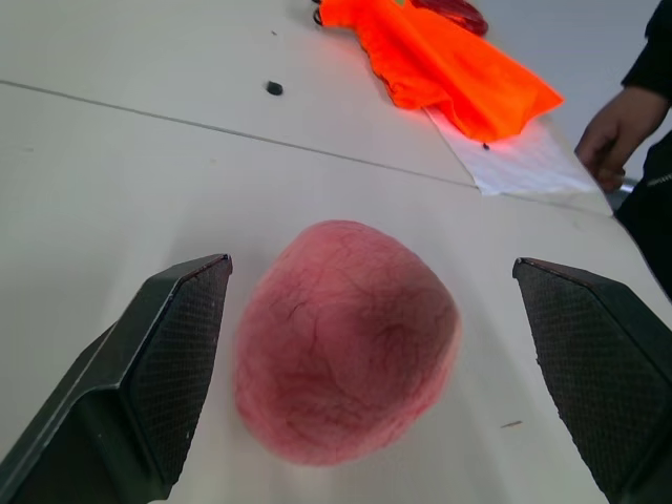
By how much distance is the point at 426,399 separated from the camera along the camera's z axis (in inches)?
4.20

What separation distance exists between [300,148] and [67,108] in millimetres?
114

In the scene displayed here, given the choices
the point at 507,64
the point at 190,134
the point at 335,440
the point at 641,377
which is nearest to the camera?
the point at 641,377

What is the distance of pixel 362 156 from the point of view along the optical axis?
25.5 centimetres

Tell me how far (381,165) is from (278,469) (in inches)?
7.30

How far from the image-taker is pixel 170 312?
68mm

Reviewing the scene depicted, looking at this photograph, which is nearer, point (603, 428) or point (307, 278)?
point (603, 428)

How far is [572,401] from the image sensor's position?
78 millimetres

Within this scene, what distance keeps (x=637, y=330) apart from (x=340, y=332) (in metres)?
0.060

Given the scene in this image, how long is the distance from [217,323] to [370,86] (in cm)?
27.7

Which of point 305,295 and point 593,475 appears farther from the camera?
point 305,295

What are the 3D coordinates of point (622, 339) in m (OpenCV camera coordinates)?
(0.046, 0.014, 0.065)

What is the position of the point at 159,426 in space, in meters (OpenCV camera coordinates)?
(-0.027, 0.027, 0.064)

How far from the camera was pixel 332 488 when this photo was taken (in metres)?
0.122

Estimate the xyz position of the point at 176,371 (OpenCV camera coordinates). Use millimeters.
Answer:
(-26, 20, 70)

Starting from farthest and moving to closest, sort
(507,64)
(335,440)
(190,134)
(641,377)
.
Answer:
(507,64) → (190,134) → (335,440) → (641,377)

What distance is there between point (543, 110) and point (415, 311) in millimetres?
357

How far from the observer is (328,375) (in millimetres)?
99

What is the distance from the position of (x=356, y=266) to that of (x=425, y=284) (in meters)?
0.021

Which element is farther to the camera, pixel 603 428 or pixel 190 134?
pixel 190 134

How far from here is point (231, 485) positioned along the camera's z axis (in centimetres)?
11.5

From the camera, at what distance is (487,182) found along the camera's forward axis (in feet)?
0.963

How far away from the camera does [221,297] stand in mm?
93
